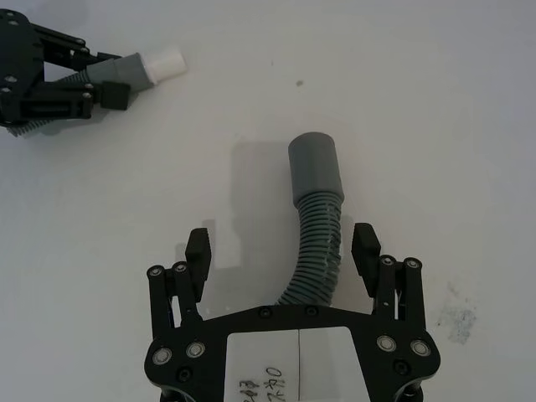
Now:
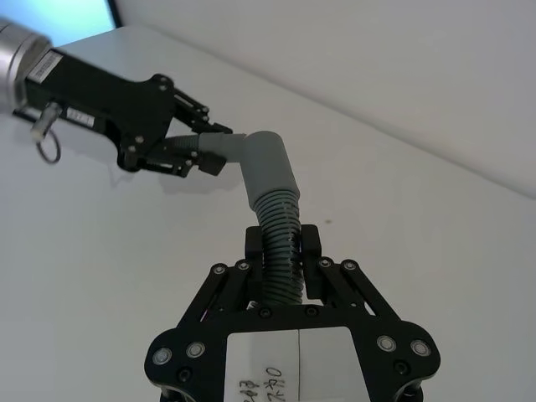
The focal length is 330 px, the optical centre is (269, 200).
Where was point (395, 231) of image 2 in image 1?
[389, 76]
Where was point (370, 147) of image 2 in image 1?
out of view
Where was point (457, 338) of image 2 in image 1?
[487, 187]
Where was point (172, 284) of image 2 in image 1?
[109, 200]
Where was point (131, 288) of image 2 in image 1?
[55, 217]
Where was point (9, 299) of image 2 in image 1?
out of view
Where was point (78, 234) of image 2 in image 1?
out of view
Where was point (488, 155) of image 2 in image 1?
out of view
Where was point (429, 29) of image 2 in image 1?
out of view
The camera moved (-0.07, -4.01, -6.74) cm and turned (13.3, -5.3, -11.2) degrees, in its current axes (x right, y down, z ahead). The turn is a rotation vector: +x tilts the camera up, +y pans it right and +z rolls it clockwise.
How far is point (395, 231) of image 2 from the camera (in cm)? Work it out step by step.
In image 1: (389, 76)
Lens distortion: small
Without the rotation = (389, 76) rotated by (-13.3, 5.3, 11.2) degrees = (432, 182)
Shift in y = 182 - 231 = -49 px
Pixels from centre = 182 - 200 = -18 px
Depth = (focal length × move down - pixels from centre × move ahead) / shift = (330 × (-4.01) - (-18) × (-6.74)) / (-49) = (-1323.3 - 121.32) / (-49) = -1444.62 / (-49) = 29.5 cm
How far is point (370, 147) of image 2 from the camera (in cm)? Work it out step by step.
In image 1: out of view, so can't triangulate
Depth by eye ≈ 35.1 cm
